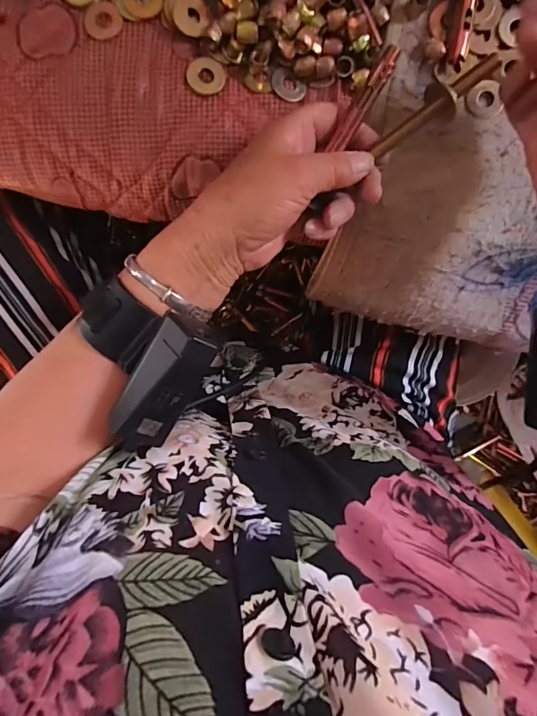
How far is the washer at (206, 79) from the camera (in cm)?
26.7
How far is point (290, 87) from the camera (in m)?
0.277
